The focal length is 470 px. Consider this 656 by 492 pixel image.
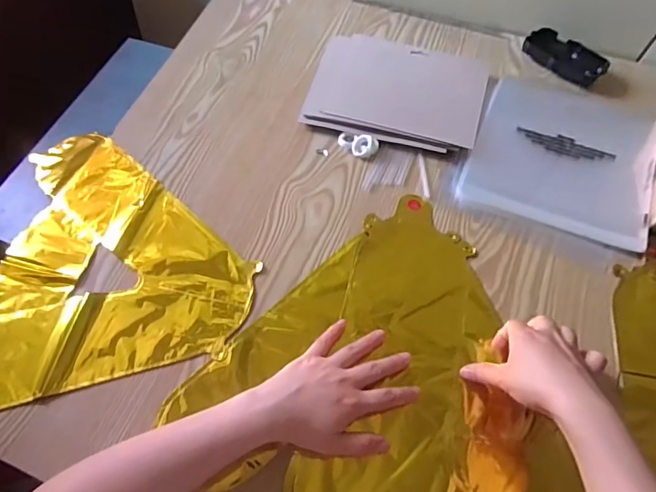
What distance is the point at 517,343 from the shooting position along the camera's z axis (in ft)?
1.457

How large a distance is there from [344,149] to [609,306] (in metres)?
0.343

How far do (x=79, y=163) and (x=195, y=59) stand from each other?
0.241 metres

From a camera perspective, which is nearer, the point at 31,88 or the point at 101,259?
the point at 101,259

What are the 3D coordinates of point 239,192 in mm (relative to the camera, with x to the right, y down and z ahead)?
(-113, -66, 574)

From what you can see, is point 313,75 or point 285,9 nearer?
point 313,75

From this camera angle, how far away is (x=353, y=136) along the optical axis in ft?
2.081

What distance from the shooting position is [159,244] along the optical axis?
1.704ft

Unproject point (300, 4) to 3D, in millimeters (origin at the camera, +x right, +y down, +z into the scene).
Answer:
(-52, -392, 785)

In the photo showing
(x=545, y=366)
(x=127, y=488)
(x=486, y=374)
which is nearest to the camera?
(x=127, y=488)

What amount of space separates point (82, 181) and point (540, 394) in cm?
54.9

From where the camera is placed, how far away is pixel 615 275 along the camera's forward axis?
56.5 cm

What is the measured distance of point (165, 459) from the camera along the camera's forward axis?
1.139 feet

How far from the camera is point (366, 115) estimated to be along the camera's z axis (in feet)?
2.127

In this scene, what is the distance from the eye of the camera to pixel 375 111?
0.655m

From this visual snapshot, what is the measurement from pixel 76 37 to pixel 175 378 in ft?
3.065

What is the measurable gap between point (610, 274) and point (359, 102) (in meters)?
0.359

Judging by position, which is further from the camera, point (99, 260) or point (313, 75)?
point (313, 75)

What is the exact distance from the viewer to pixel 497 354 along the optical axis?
494 mm

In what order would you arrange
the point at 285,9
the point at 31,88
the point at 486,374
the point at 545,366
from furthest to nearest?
the point at 31,88, the point at 285,9, the point at 486,374, the point at 545,366

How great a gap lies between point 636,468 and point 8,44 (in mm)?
1140

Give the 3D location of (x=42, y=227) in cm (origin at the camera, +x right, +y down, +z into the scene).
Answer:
(-35.1, -2.4, 52.8)

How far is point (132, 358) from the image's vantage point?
0.450 m
